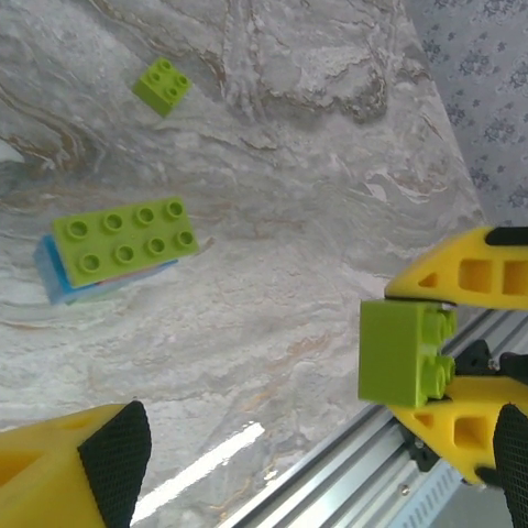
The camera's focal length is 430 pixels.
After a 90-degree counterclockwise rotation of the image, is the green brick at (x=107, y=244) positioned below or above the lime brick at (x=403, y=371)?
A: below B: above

A: below

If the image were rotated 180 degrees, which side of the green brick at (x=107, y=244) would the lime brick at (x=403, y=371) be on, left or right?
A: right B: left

B: left

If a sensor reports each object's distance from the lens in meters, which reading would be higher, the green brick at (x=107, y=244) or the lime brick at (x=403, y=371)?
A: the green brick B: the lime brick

A: the green brick

